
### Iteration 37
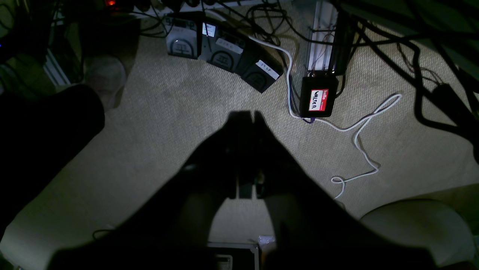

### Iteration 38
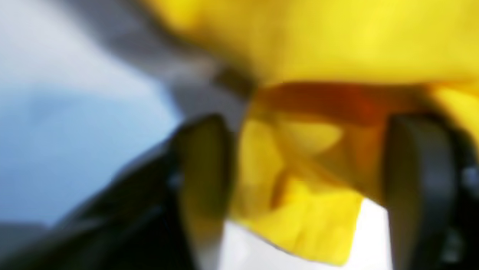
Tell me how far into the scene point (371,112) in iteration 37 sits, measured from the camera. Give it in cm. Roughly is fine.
That's 70 centimeters.

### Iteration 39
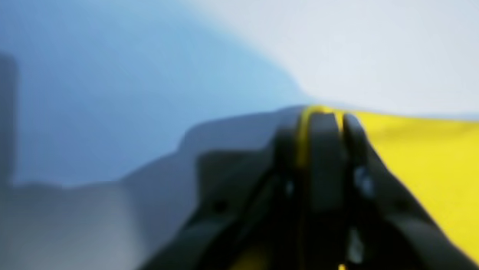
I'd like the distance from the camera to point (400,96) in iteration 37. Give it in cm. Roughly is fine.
That's 66 centimeters.
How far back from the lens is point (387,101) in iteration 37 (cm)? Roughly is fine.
66 centimeters.
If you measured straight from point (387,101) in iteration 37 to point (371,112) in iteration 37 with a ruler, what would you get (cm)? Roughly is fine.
6 centimeters
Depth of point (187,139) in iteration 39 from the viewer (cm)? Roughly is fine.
About 13 centimeters from the camera.
